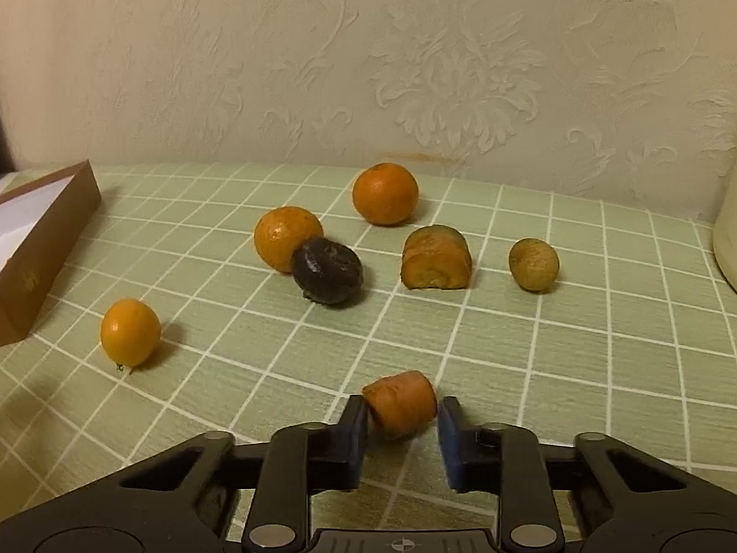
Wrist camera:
The estimated width of the small brown fruit at pixel 534,263 is 1.0 inches.
Measured from the camera, the small brown fruit at pixel 534,263 is 8.6 inches away.
